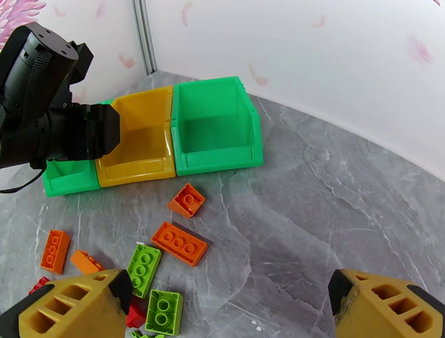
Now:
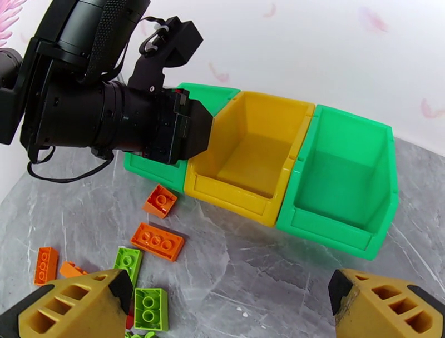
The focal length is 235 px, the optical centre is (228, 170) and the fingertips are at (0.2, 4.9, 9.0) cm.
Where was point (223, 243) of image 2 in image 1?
[246, 254]
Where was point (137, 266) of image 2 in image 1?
[155, 265]
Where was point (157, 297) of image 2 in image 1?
[173, 301]
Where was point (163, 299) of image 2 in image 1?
[179, 304]
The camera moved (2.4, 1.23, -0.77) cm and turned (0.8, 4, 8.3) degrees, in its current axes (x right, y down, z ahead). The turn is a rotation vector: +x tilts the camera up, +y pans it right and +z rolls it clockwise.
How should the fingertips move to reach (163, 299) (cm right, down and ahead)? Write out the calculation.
Match in image 1: (179, 304)
Lens distortion: too large to triangulate
Estimated depth: about 21.1 cm
Right of the camera: about -6.8 cm
Down from the camera: about 13.7 cm
From the fingertips = (right, down, depth) - fingertips = (-6.8, 13.7, 21.1) - (0.2, 4.9, 9.0) = (-7.0, 8.8, 12.1) cm
Between the fingers? no
